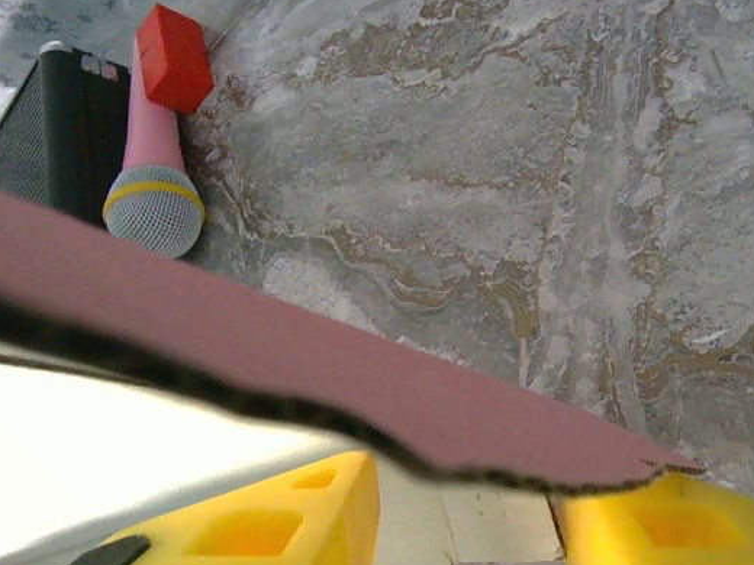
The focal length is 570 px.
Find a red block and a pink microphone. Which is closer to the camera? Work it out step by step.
Red block: pixel (171, 42), depth ≈ 35.1 cm
Pink microphone: pixel (155, 209), depth ≈ 30.9 cm
Depths: 30.9 < 35.1
Closer: pink microphone
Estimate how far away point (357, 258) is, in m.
0.261
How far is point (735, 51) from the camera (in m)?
0.172
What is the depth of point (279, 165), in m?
0.307
